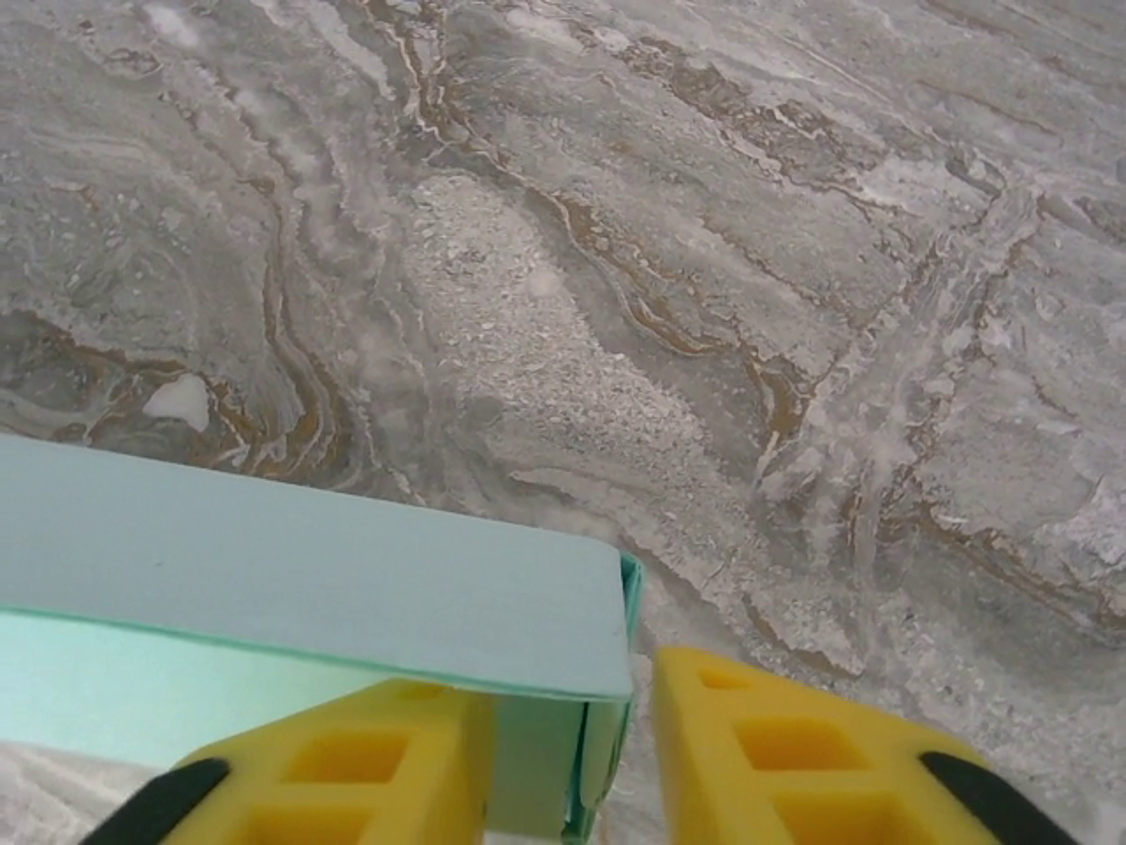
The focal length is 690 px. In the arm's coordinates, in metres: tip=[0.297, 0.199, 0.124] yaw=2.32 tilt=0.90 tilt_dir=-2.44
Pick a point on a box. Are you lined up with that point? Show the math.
Box: pixel (317, 564)
Going straight down, the gripper lands at: (573, 683)
Offset right in the picture ≈ -0.033 m
Offset up in the picture ≈ 0.014 m
Picture right, in the arm's axes = (cos(yaw), sin(yaw)) = (cos(2.32), sin(2.32)) = (-0.681, 0.732)
Picture up, in the arm's axes = (-sin(yaw), cos(yaw)) = (-0.732, -0.681)
Move = offset right × picture right + offset up × picture up = -0.033 × (-0.681, 0.732) + 0.014 × (-0.732, -0.681) = (0.012, -0.034) m
Goal = tip + move = (0.297, 0.199) + (0.012, -0.034) = (0.309, 0.165) m
Distance to move = √(0.012² + (-0.034)²) = 0.036 m
Lined up (within 0.02 m)? 0.036 ≥ 0.02, so no
